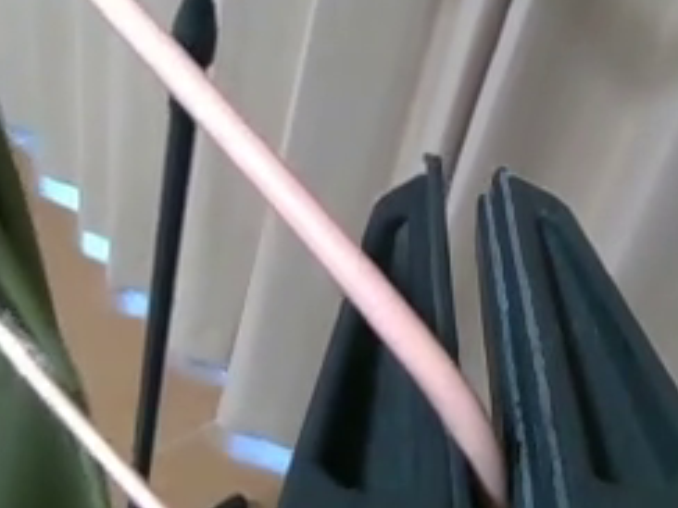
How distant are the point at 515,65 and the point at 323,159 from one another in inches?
9.62

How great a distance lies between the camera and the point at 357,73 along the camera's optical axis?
0.792 m

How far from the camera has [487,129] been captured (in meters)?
0.714

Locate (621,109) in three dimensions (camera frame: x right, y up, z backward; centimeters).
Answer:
(22.2, 11.3, -69.4)

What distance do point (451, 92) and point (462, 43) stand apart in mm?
50

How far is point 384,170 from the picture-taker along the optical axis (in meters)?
0.872

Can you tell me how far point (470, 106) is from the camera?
776 mm

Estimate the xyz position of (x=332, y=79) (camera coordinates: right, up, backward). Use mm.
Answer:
(-4, 154, -799)

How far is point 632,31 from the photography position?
2.131 feet

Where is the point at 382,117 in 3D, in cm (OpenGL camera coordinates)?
(4.2, 12.4, -82.6)

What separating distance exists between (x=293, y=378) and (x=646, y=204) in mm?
547

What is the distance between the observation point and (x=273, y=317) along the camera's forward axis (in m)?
1.048

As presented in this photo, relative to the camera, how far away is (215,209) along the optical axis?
110.9cm

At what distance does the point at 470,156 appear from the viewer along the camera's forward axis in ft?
2.426

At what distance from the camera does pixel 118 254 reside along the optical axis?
4.422 feet
